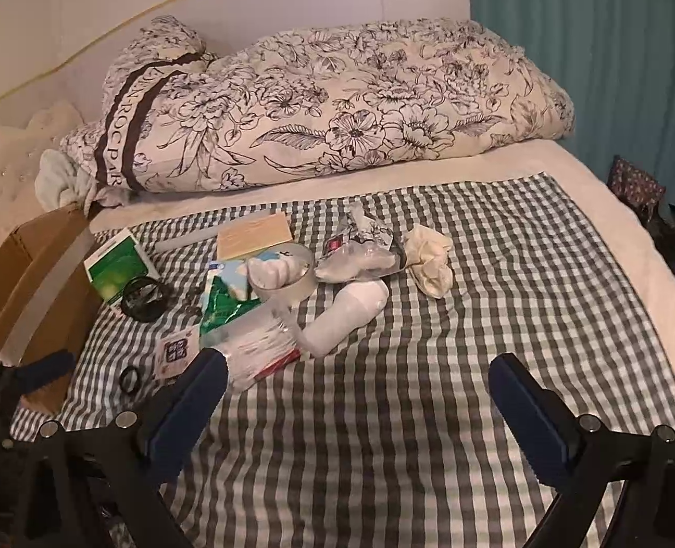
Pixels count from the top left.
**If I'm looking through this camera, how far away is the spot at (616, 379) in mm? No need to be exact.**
About 202 mm

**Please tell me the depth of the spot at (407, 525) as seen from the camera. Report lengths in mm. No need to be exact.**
About 177 mm

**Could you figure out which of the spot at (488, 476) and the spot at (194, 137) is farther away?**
The spot at (194, 137)

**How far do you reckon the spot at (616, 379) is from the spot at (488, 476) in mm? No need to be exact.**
About 155 mm

